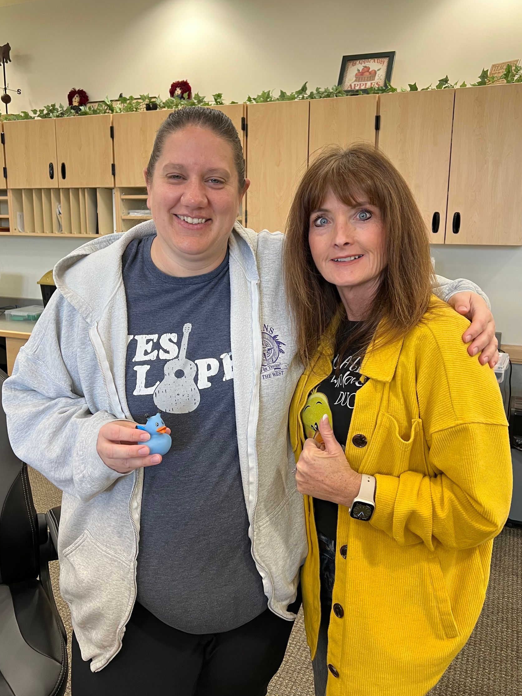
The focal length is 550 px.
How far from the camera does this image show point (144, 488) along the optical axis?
42.8 inches

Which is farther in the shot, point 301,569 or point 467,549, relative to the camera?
point 301,569

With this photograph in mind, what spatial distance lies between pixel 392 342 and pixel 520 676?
1712mm

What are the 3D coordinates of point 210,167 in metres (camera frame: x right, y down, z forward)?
(-0.10, -0.36, 1.09)

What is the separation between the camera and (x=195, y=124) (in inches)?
42.7

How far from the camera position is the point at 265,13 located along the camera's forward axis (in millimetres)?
3538

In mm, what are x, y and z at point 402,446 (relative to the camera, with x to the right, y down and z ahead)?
(266, 186, 1033)

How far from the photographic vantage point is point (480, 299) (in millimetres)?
1132

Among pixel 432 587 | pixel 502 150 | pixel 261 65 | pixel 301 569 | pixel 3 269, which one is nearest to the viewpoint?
pixel 432 587

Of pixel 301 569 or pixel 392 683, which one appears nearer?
pixel 392 683

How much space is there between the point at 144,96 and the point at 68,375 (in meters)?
3.18

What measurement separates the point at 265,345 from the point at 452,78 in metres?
2.82

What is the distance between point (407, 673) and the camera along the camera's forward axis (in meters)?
1.04

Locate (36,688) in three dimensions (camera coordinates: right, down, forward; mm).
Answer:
(-497, 755, 1229)

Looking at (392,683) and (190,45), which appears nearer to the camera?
(392,683)

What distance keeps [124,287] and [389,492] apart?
0.66 metres

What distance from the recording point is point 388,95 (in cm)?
299

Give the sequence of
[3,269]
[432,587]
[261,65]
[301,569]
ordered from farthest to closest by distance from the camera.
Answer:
1. [3,269]
2. [261,65]
3. [301,569]
4. [432,587]

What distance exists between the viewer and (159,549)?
1.08 m

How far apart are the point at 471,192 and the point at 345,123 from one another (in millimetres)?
801

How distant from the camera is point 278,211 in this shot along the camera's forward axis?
131 inches

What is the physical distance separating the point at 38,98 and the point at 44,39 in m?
0.44

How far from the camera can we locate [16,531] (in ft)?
4.88
